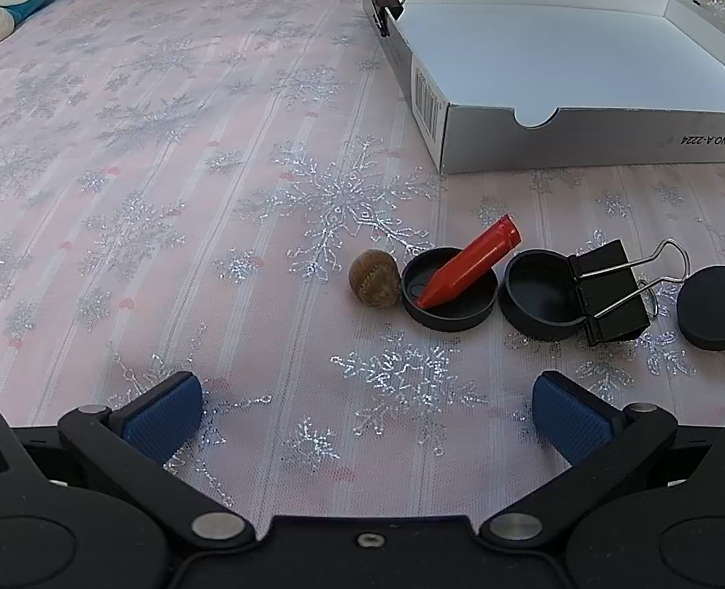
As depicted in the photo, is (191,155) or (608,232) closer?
(608,232)

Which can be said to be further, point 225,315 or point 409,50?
point 409,50

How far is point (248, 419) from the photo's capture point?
0.491 ft

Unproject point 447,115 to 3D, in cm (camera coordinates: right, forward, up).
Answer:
(3.4, 19.1, 7.1)

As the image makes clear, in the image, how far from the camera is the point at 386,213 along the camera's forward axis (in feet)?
0.669

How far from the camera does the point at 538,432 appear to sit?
0.146 m

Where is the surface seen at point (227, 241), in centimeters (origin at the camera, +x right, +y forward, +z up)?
(-5.3, 19.4, 2.0)

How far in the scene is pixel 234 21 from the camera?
13.04 inches

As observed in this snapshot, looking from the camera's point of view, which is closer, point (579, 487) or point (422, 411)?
point (579, 487)

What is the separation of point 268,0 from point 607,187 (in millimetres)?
306

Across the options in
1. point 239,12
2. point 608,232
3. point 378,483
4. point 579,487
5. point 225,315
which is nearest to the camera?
point 579,487

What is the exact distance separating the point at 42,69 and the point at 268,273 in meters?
0.299

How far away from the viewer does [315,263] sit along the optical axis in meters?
0.187

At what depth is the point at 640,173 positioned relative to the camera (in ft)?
0.724

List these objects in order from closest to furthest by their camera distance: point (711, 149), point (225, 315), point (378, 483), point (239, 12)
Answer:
1. point (378, 483)
2. point (225, 315)
3. point (711, 149)
4. point (239, 12)

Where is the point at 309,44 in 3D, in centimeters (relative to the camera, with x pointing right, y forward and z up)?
(-3.5, 29.9, 16.1)

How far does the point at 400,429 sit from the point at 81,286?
13.3cm

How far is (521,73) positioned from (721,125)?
12.6 centimetres

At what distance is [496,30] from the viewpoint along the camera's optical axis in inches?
12.52

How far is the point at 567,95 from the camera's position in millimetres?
264

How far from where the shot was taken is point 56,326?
0.168m

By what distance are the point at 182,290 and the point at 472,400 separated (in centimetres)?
10.9

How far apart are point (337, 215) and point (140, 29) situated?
278 mm
